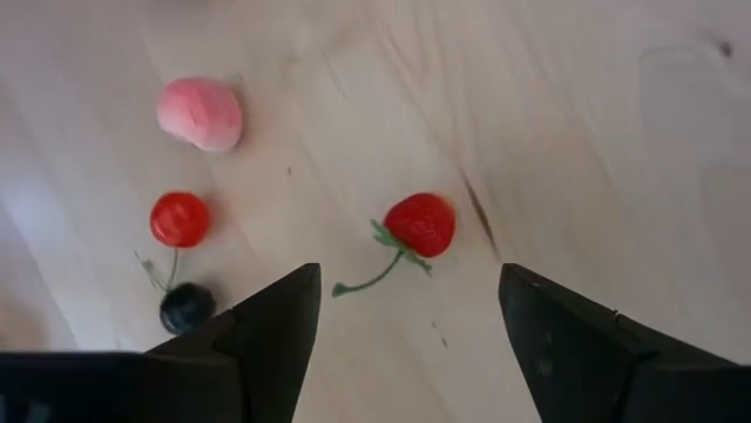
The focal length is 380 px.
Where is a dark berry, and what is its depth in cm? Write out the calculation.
Pixel: (185, 307)
Edges: (161, 322), (210, 293)
Apparent size = sqrt((210 - 161)**2 + (322 - 293)**2) = 57 px
Real size ~ 2.4 cm
Distance = focal length * real size / apparent size = 380 * 2.4 / 57 = 16.0 cm
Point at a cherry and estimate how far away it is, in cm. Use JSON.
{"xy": [180, 220], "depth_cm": 16.5}
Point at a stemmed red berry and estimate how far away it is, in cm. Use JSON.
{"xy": [421, 223], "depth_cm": 13.3}
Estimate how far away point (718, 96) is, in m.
0.115
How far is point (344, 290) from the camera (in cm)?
16.3
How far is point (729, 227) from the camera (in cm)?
11.7
